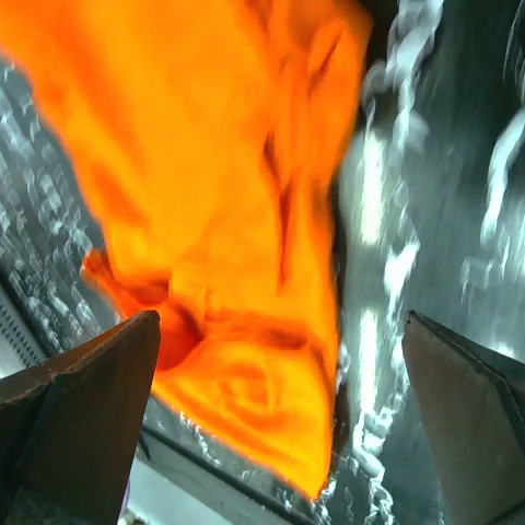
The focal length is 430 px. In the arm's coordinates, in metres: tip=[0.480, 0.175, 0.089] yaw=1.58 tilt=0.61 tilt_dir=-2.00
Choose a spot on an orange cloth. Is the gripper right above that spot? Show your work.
Orange cloth: at (202, 115)
Where the gripper would land: (370, 223)
Offset right in the image ~ -0.083 m
Offset up in the image ~ 0.044 m
Image right, in the arm's axes = (cos(yaw), sin(yaw)) = (cos(1.58), sin(1.58)) = (-0.009, 1.000)
Image up, in the arm's axes = (-sin(yaw), cos(yaw)) = (-1.000, -0.009)
Move = offset right * image right + offset up * image up = -0.083 * (-0.009, 1.000) + 0.044 * (-1.000, -0.009) = (-0.043, -0.083) m
Target = tip + move = (0.480, 0.175) + (-0.043, -0.083) = (0.437, 0.092) m
Distance to move = sqrt((-0.043)**2 + (-0.083)**2) = 0.093 m
Lined up (within 0.02 m)? 0.093 >= 0.02, so no
